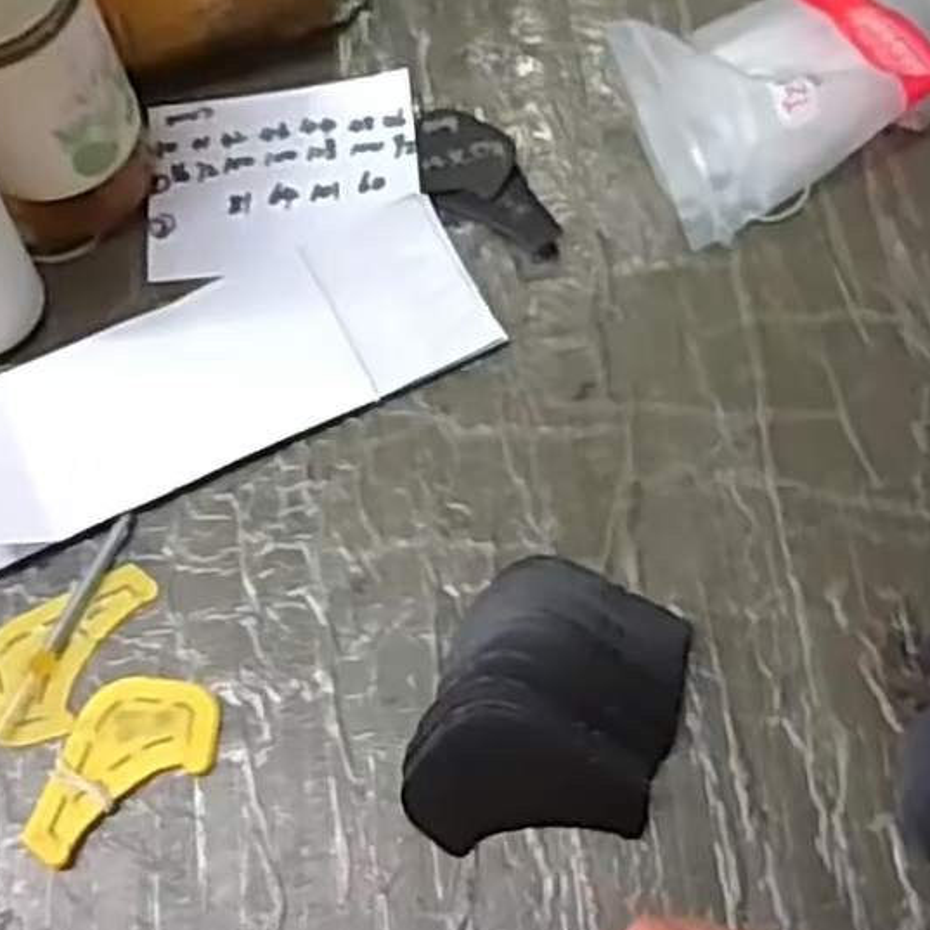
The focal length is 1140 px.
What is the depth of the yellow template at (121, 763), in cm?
45.4
